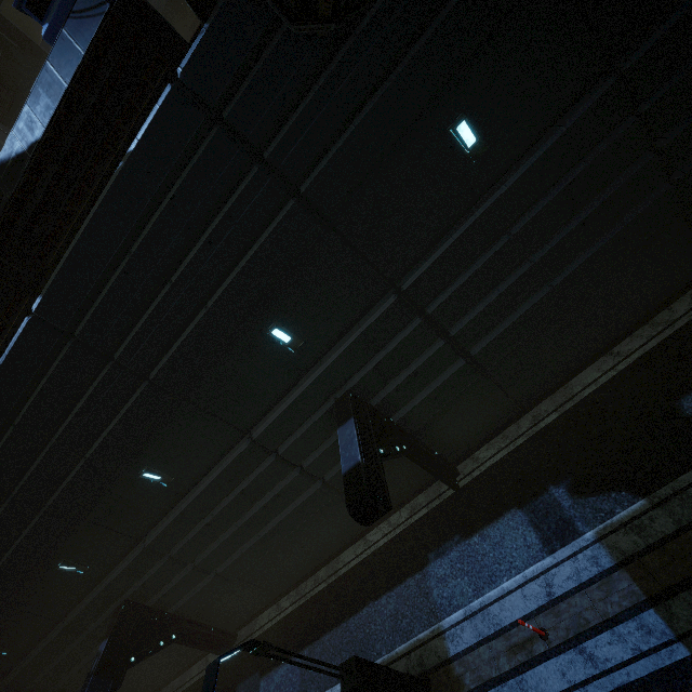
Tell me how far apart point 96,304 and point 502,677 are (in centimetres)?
1205

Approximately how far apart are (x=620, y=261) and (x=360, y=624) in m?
12.7

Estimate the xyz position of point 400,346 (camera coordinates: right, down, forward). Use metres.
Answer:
(1.43, 0.01, 9.08)

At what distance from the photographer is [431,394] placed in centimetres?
988

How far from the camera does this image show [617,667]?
20.5 ft

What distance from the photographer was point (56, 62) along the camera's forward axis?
656 centimetres

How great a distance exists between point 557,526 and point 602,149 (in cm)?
853

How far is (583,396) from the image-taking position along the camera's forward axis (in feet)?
31.7

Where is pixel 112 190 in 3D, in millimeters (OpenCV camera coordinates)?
(-4609, -3069, 6844)

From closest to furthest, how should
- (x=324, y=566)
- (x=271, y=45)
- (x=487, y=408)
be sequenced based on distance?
1. (x=271, y=45)
2. (x=487, y=408)
3. (x=324, y=566)

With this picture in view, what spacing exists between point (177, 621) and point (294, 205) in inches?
629

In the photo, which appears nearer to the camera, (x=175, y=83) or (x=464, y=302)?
(x=175, y=83)

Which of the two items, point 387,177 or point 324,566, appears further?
point 324,566

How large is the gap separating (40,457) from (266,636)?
34.1 ft

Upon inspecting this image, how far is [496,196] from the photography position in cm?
761

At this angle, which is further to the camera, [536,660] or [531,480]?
[531,480]

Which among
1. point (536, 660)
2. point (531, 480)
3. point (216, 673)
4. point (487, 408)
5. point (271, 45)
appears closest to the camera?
point (216, 673)

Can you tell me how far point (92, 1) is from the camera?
20.3 ft

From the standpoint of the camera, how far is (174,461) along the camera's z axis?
10.4 meters

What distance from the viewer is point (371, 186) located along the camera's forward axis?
745cm

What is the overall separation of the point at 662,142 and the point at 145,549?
721 inches

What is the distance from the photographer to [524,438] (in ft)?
33.5

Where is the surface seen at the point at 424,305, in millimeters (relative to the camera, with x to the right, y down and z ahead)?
(1951, -1009, 8609)
